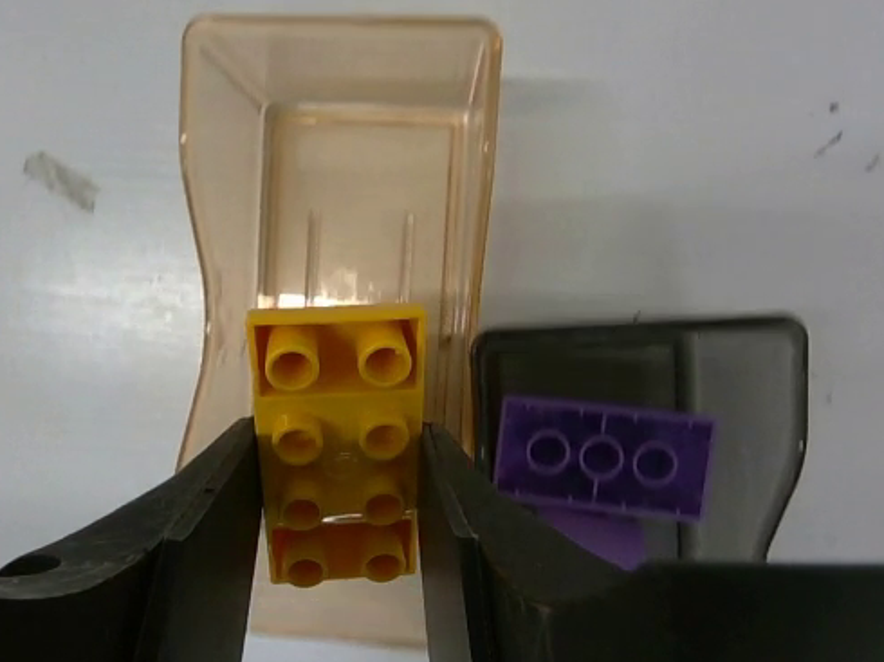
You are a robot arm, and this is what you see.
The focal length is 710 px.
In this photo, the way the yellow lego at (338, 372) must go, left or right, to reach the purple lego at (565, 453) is right.
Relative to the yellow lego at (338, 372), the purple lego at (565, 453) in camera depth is farther.
